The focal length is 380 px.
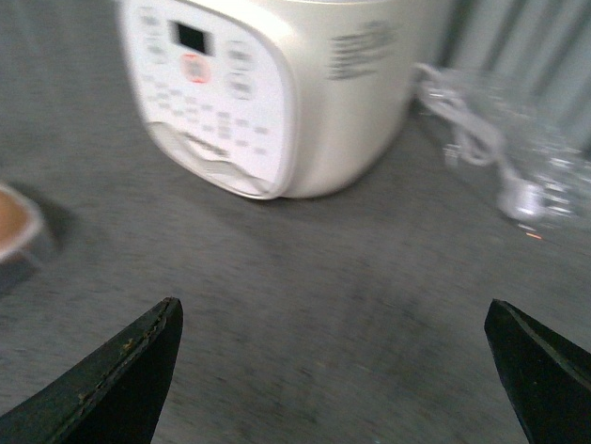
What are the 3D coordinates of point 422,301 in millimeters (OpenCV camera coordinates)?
(92, 57, 268)

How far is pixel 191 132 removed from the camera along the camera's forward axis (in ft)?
0.924

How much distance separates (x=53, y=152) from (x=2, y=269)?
159 millimetres

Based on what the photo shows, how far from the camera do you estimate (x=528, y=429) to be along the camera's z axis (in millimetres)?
84

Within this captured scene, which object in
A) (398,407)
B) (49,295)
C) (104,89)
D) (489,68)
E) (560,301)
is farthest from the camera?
(104,89)

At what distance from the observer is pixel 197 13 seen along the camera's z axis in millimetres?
211

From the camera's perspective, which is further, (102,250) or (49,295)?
(102,250)

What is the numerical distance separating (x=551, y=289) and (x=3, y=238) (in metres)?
0.385

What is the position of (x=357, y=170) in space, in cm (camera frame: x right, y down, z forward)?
(5.1, -4.2, 30.8)

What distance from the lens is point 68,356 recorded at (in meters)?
0.227

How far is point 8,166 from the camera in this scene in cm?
34.3

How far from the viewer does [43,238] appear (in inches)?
10.34

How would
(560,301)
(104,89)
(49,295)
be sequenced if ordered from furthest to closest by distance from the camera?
(104,89)
(560,301)
(49,295)

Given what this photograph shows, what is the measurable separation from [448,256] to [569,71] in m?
0.243

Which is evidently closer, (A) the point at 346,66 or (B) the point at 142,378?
(B) the point at 142,378

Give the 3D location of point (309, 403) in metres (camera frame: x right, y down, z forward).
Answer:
(0.008, 0.106, 0.216)

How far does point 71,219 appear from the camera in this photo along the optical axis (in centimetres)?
30.2

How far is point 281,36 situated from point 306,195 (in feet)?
0.430

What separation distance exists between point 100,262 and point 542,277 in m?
0.340

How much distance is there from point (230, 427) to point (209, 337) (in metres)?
0.057

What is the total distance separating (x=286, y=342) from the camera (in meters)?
0.240

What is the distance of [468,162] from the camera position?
376 mm

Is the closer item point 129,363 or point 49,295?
point 129,363
